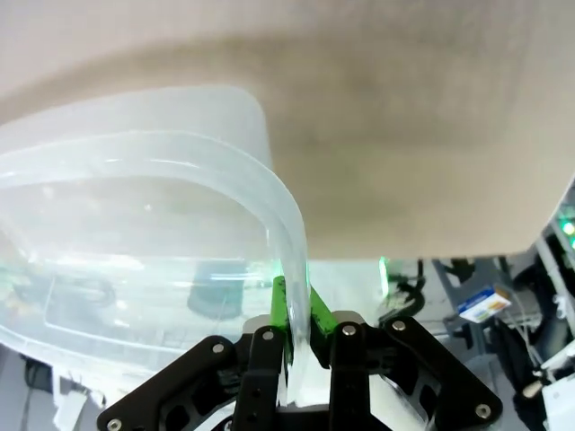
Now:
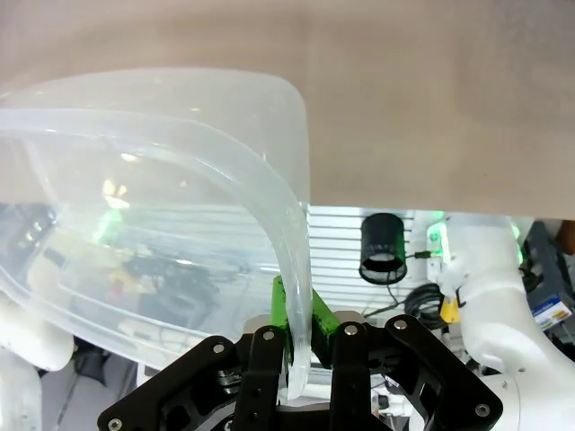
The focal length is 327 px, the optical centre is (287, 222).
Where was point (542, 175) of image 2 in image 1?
[355, 211]
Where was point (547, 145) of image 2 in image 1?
[350, 170]
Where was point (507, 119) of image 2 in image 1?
[257, 143]
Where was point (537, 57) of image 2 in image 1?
[285, 33]
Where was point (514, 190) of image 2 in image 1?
[314, 234]
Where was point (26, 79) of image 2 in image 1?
out of view
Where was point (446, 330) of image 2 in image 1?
hidden
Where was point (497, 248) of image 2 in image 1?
[341, 285]
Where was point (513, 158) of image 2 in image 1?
[292, 194]
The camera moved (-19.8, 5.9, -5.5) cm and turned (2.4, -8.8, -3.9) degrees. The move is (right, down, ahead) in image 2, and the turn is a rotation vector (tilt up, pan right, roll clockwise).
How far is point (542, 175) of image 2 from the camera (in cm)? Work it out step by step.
In image 1: (355, 211)
Lens distortion: too large to triangulate
Depth ≈ 28.6 cm
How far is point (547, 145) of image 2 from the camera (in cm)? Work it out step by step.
In image 1: (350, 170)
Lens distortion: too large to triangulate
Depth ≈ 26.1 cm
